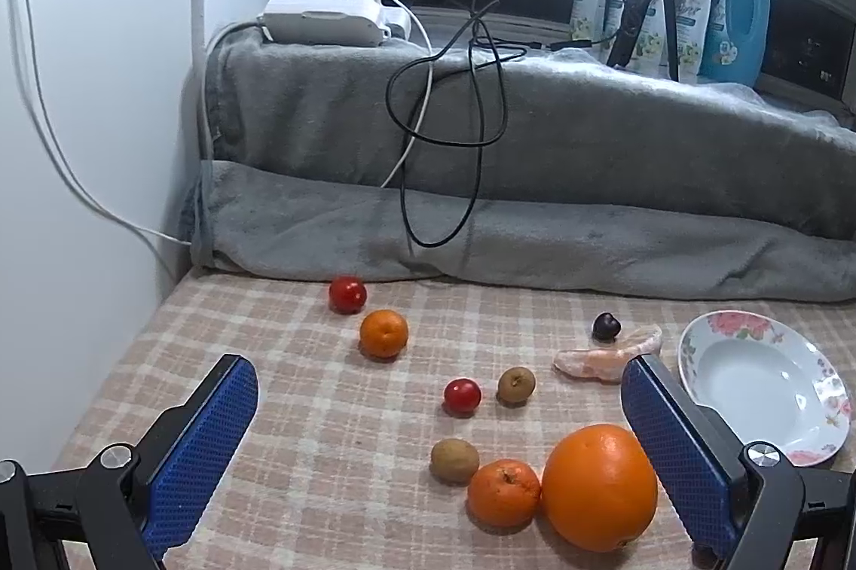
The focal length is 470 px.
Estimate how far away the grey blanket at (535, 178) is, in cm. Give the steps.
Actual size ≈ 21.8 cm
Edge pixels: (528, 285), (545, 56)
Size in the image = sqrt((545 - 528)^2 + (285 - 56)^2) = 230 px
Depth = focal length * actual size / size in the image = 470 * 21.8 / 230 = 44.5 cm
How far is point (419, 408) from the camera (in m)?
0.305
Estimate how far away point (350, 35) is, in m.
0.423
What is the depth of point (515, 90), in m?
0.406
